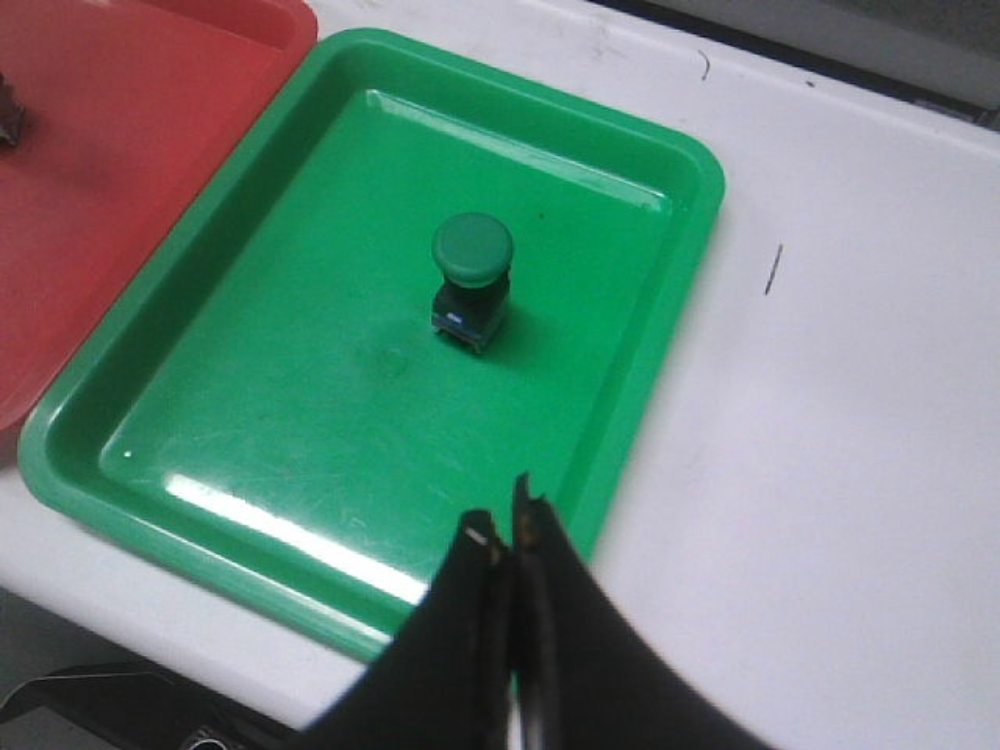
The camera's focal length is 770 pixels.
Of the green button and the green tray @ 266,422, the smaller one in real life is the green button.
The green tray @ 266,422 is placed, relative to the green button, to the left in this shot.
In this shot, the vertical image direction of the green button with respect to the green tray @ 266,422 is up.
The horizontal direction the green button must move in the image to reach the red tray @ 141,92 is left.
